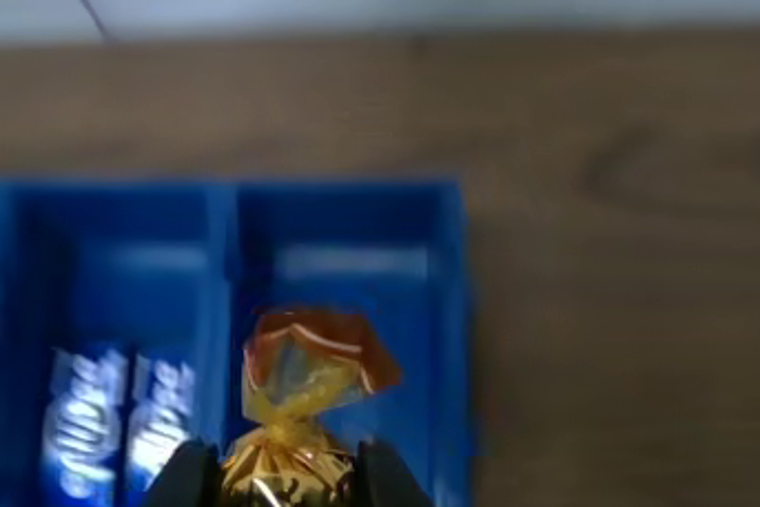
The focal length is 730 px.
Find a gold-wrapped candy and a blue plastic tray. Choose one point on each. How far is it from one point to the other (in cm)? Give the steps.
Gold-wrapped candy: at (317, 364), depth: about 9.5 cm
Blue plastic tray: at (145, 264), depth: about 37.0 cm
Gap across the image: about 8.2 cm
Depth gap = 37.0 - 9.5 = 27.5 cm
Straight-line distance = sqrt(gap across the image^2 + depth gap^2) = sqrt(8.2^2 + 27.5^2) = 28.7 cm
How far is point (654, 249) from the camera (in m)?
0.359
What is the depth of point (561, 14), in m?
0.379
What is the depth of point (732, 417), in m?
0.331
